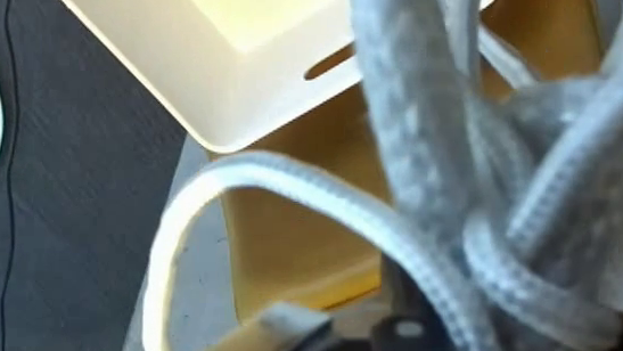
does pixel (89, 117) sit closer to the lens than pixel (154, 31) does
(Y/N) N
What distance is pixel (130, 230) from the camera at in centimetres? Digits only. 185.0
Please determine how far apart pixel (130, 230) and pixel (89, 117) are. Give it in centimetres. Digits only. 28.7
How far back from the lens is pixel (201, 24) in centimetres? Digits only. 78.8
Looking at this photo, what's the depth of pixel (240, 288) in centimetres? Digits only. 74.4
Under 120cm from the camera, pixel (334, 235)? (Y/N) Y
